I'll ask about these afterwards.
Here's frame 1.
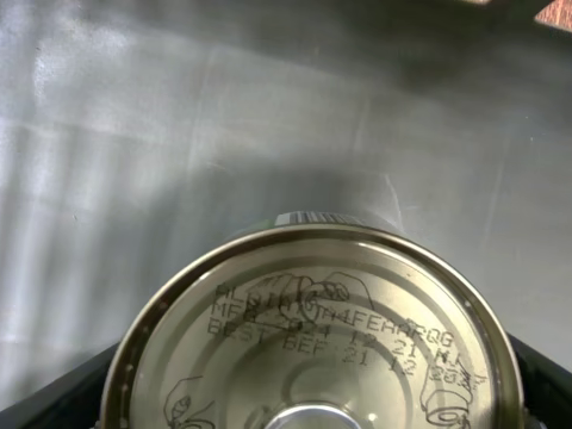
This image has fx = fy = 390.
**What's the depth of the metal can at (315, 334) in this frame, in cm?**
Roughly 6.9 centimeters.

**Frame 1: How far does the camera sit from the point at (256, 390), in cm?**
Estimated at 7.0 centimeters.

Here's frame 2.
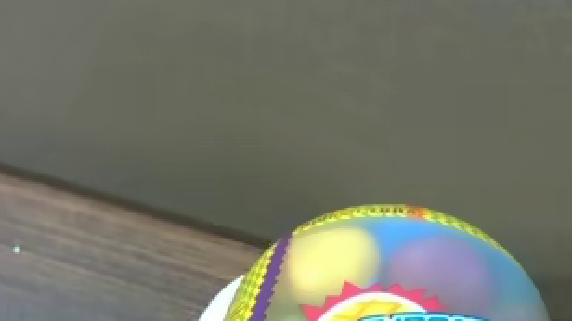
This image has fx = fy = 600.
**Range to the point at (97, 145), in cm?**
28.7 centimeters, roughly.

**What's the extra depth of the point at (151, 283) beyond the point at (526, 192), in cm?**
Estimated 5.1 centimeters.

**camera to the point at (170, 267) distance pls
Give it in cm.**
I'd say 26.2 centimeters.

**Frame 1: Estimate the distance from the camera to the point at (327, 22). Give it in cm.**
It's about 9.5 centimeters away.

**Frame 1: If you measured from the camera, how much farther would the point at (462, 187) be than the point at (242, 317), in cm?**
3.1 centimeters behind.

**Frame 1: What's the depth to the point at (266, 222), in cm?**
10.0 centimeters.

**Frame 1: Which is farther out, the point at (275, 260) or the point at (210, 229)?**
The point at (210, 229) lies farther out.

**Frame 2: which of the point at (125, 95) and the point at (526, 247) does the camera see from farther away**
the point at (125, 95)

